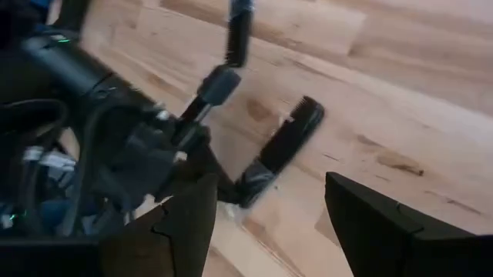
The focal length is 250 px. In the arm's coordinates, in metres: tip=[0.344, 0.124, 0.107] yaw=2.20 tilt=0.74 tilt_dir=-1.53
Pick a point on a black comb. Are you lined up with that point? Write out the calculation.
Black comb: pixel (290, 138)
Going straight down, the gripper lands at: (350, 164)
Gap right in the image ≈ -0.052 m
Gap up in the image ≈ 0.022 m
Image right, in the arm's axes = (cos(yaw), sin(yaw)) = (cos(2.20), sin(2.20)) = (-0.589, 0.808)
Image up, in the arm's axes = (-sin(yaw), cos(yaw)) = (-0.808, -0.589)
Move = gap right × image right + gap up × image up = -0.052 × (-0.589, 0.808) + 0.022 × (-0.808, -0.589) = (0.013, -0.055) m
Goal = tip + move = (0.344, 0.124) + (0.013, -0.055) = (0.357, 0.069) m
Distance to move = √(0.013² + (-0.055)²) = 0.057 m
Lined up (within 0.02 m)? 0.057 ≥ 0.02, so no
